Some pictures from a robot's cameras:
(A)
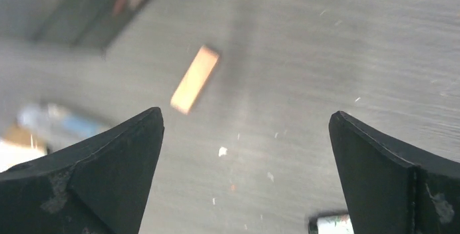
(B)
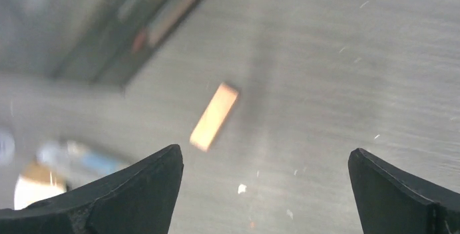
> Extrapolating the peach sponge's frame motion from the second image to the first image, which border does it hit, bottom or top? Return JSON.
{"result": "top"}
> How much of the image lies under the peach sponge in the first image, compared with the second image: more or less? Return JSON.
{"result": "more"}
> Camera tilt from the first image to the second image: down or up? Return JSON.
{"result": "up"}
